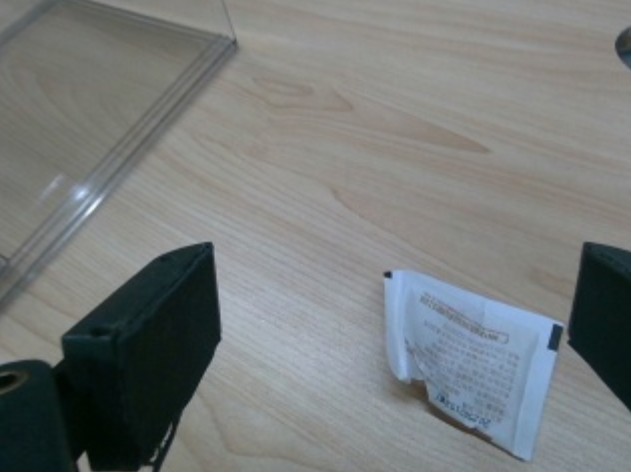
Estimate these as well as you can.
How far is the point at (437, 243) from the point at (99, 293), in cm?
Looks like 14.3 centimetres.

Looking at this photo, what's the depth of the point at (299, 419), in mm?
Around 152 millimetres.

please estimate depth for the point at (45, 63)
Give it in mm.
I'd say 279 millimetres.

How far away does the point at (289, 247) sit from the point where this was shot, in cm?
Looks like 18.8 centimetres.

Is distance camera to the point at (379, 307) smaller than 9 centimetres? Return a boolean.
False

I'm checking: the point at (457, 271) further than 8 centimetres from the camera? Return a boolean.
True

